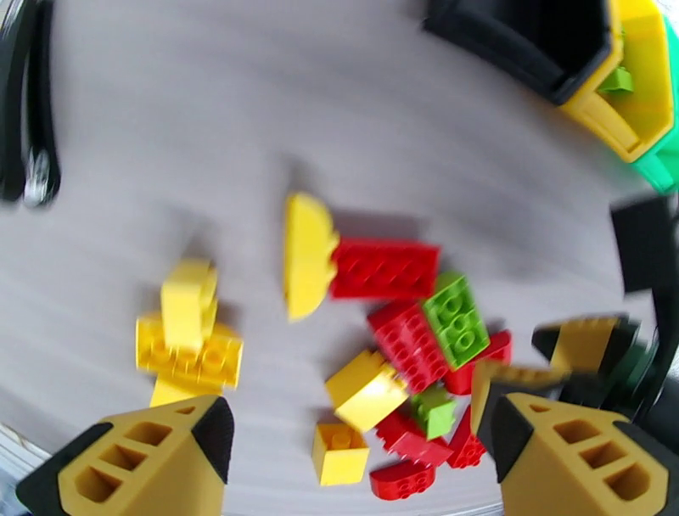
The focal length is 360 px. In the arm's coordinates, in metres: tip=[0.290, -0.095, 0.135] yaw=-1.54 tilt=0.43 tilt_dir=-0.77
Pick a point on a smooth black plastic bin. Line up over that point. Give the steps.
Smooth black plastic bin: at (550, 43)
Where the gripper would land: (294, 311)
Offset right in the image ≈ 0.192 m
Offset up in the image ≈ 0.184 m
Image right, in the arm's axes = (cos(yaw), sin(yaw)) = (cos(-1.54), sin(-1.54)) = (0.031, -1.000)
Image up, in the arm's axes = (-sin(yaw), cos(yaw)) = (1.000, 0.031)
Move = offset right × image right + offset up × image up = 0.192 × (0.031, -1.000) + 0.184 × (1.000, 0.031) = (0.190, -0.186) m
Goal = tip + move = (0.290, -0.095) + (0.190, -0.186) = (0.480, -0.281) m
Distance to move = √(0.190² + (-0.186)²) = 0.266 m
Lined up before moving (within 0.02 m)? 0.266 ≥ 0.02, so no
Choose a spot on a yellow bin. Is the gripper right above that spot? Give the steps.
Yellow bin: at (631, 120)
Where the gripper would land: (294, 311)
Offset right in the image ≈ 0.306 m
Offset up in the image ≈ 0.143 m
Image right, in the arm's axes = (cos(yaw), sin(yaw)) = (cos(-1.54), sin(-1.54)) = (0.031, -1.000)
Image up, in the arm's axes = (-sin(yaw), cos(yaw)) = (1.000, 0.031)
Move = offset right × image right + offset up × image up = 0.306 × (0.031, -1.000) + 0.143 × (1.000, 0.031) = (0.152, -0.302) m
Goal = tip + move = (0.290, -0.095) + (0.152, -0.302) = (0.442, -0.397) m
Distance to move = √(0.152² + (-0.302)²) = 0.338 m
Lined up (within 0.02 m)? 0.338 ≥ 0.02, so no
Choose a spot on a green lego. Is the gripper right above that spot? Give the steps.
Green lego: at (461, 332)
Where the gripper would land: (294, 311)
Offset right in the image ≈ 0.112 m
Offset up in the image ≈ -0.031 m
Image right, in the arm's axes = (cos(yaw), sin(yaw)) = (cos(-1.54), sin(-1.54)) = (0.031, -1.000)
Image up, in the arm's axes = (-sin(yaw), cos(yaw)) = (1.000, 0.031)
Move = offset right × image right + offset up × image up = 0.112 × (0.031, -1.000) + (-0.031) × (1.000, 0.031) = (-0.028, -0.113) m
Goal = tip + move = (0.290, -0.095) + (-0.028, -0.113) = (0.262, -0.208) m
Distance to move = √((-0.028)² + (-0.113)²) = 0.116 m
Lined up (within 0.02 m)? 0.116 ≥ 0.02, so no
